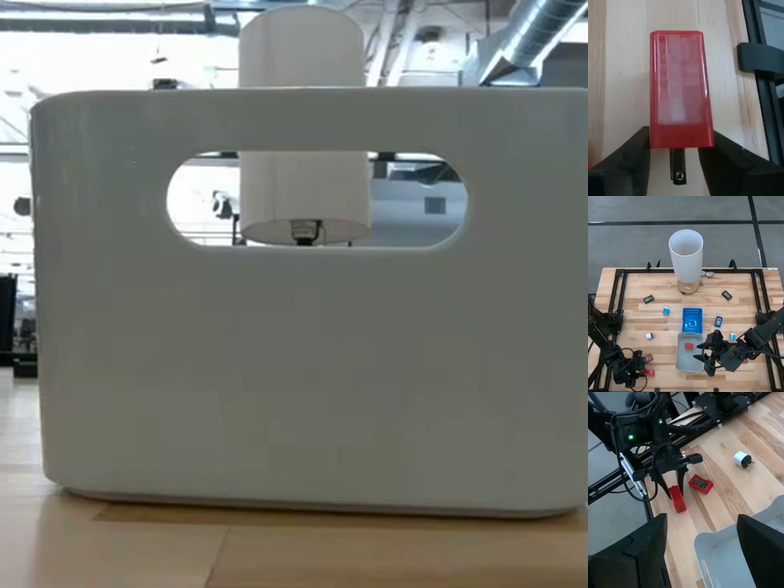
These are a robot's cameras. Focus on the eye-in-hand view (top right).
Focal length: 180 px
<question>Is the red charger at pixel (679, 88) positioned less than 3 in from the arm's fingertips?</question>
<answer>yes</answer>
